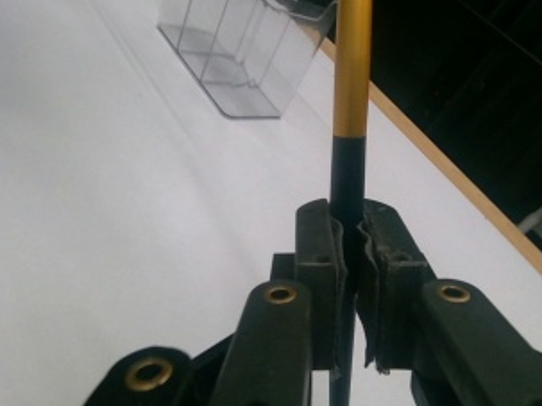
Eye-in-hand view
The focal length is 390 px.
Answer this for the image: the surface at 27,93 closer to the camera than the surface at 462,47? Yes.
How long would a straight line from the surface at 462,47 to the surface at 4,31 be? In centimeters, please. The real-world distance between the surface at 462,47 and the surface at 4,31 is approximately 142.8 centimetres.
need distance the surface at 27,93 to the surface at 152,97
In centimeters, please. The distance separating the surface at 27,93 and the surface at 152,97 is roughly 7.2 centimetres.
Pick the nearer of the surface at 448,276 and the surface at 426,177. The nearer to the camera, of the surface at 448,276 and the surface at 426,177, is the surface at 448,276.
How far is the surface at 152,97 from where the picture was taken? In centimeters, please. In this image, the depth of the surface at 152,97 is roughly 27.5 centimetres.
What depth would a depth sensor at the camera report for the surface at 428,245? In centimeters, please. The surface at 428,245 has a depth from the camera of 29.2 centimetres.
If I drew a straight line from the surface at 448,276 to the surface at 426,177, how long would it be? In centimeters, please. The surface at 448,276 and the surface at 426,177 are 12.6 centimetres apart.
Given 20 centimetres, is the surface at 4,31 nearer the camera than that? No.
